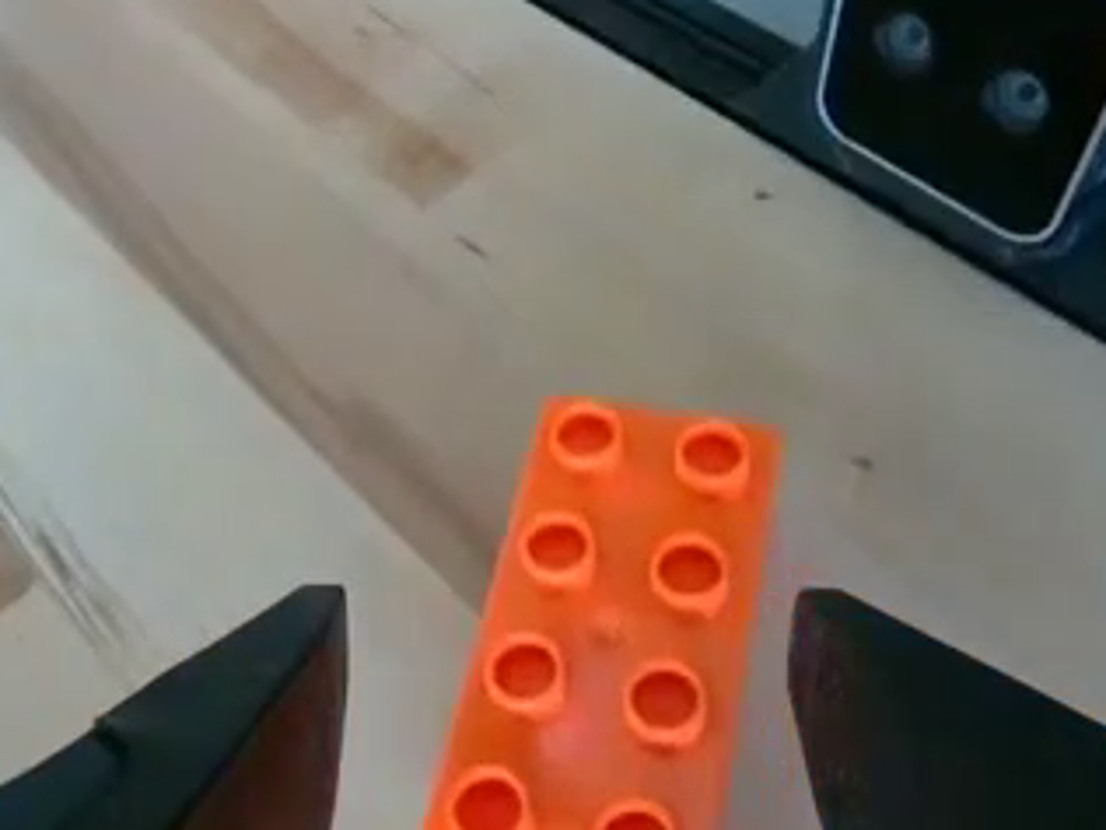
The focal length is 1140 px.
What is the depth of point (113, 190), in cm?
22.0
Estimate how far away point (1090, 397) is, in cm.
16.3
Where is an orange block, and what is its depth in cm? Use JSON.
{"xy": [607, 677], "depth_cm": 12.8}
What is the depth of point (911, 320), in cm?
17.4
